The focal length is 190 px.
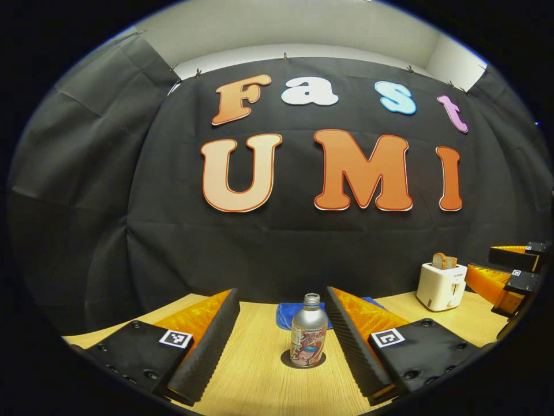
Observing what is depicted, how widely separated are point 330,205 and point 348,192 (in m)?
0.08

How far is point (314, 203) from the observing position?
58.9 centimetres

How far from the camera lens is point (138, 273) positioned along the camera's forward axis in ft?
1.93

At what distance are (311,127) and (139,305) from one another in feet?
3.71

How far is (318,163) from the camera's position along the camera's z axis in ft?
1.97

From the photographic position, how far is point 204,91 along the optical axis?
73.6 cm

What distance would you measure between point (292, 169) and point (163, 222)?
56.9 cm

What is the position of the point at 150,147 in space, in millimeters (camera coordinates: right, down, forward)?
(-606, -331, 687)

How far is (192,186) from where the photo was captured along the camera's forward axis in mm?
675

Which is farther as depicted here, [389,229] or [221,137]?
[221,137]

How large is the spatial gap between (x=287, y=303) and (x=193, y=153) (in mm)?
770

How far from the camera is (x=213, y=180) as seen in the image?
2.156 feet

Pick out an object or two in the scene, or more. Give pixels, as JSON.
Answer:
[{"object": "silver water bottle", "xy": [307, 340]}, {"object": "white toaster", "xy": [440, 285]}]

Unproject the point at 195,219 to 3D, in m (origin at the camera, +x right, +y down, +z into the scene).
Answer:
(-0.310, 0.050, 0.657)

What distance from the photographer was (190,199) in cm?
66.8

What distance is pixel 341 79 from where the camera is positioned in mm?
630
